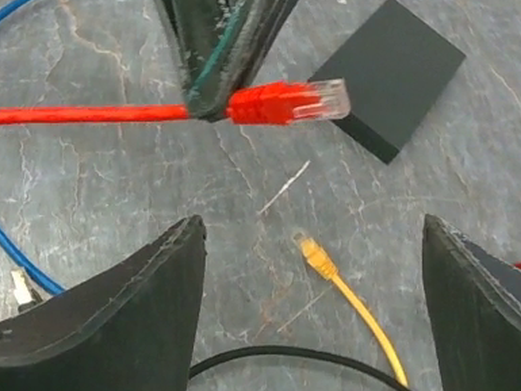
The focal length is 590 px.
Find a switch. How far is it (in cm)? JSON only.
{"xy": [405, 79], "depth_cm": 54.1}
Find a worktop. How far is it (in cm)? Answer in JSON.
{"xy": [85, 199], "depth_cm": 40.3}
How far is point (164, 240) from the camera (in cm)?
12.4
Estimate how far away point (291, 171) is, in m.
0.475
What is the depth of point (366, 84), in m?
0.519
